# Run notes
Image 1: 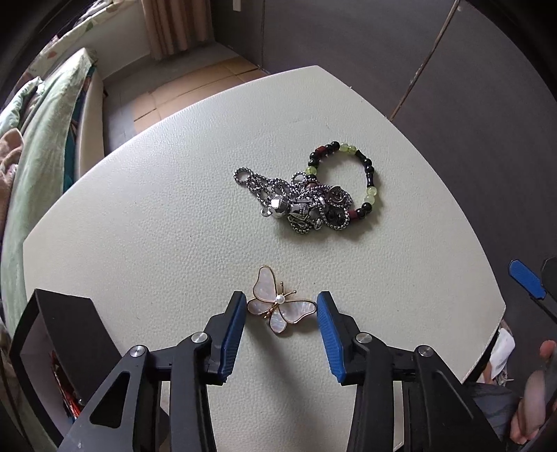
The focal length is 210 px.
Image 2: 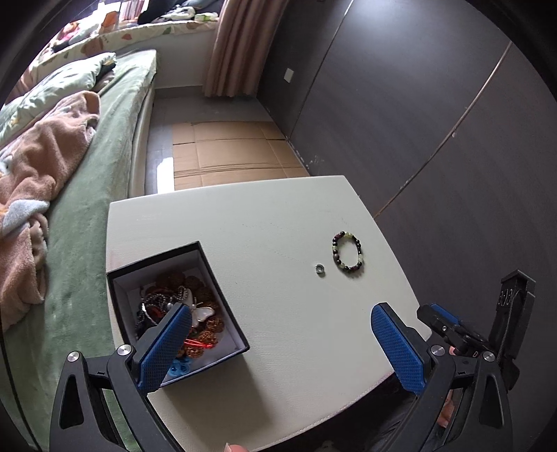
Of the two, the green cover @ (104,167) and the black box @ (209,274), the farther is the green cover.
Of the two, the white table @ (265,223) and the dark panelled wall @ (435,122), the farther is the dark panelled wall.
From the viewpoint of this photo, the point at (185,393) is one hundred sixty-three millimetres away.
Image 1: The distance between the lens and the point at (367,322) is one hundred twenty-two millimetres.
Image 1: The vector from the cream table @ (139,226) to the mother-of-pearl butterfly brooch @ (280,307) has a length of one hundred thirteen millimetres.
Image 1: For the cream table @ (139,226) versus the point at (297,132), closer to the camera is the cream table @ (139,226).
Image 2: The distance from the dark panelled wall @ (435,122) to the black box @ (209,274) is seven hundred thirteen millimetres.
